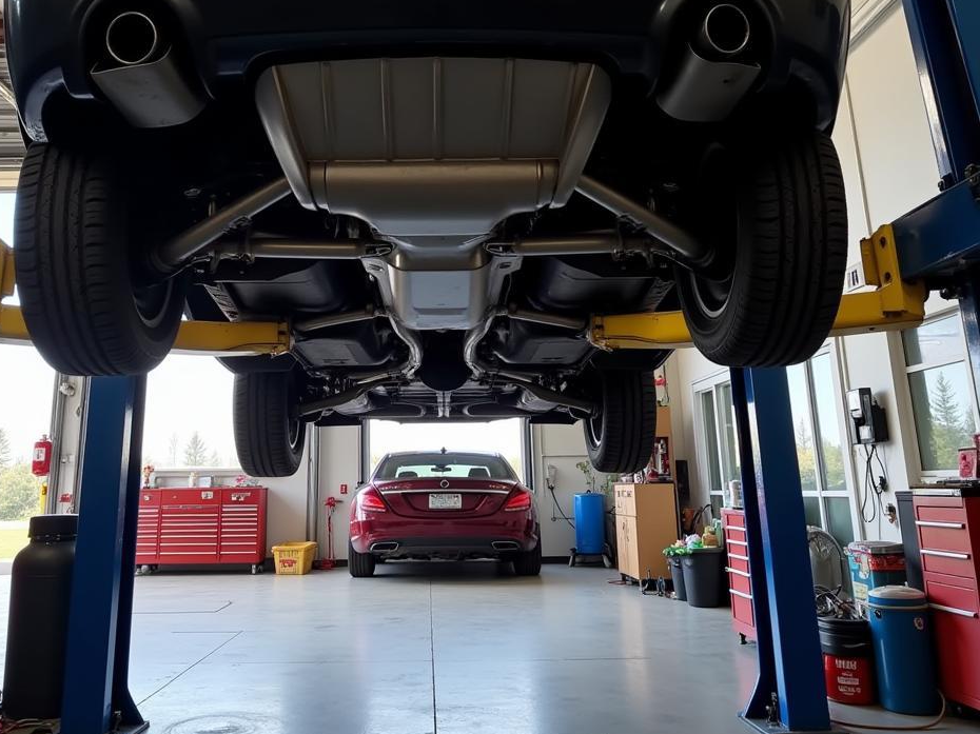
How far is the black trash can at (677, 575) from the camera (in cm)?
659.8
